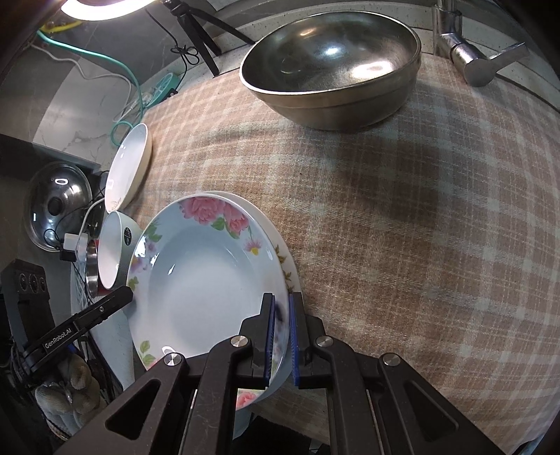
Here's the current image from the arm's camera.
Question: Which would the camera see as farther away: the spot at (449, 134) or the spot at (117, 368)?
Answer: spot at (117, 368)

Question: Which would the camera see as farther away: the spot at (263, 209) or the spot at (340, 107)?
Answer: spot at (263, 209)

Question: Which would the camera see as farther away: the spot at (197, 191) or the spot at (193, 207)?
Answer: spot at (197, 191)

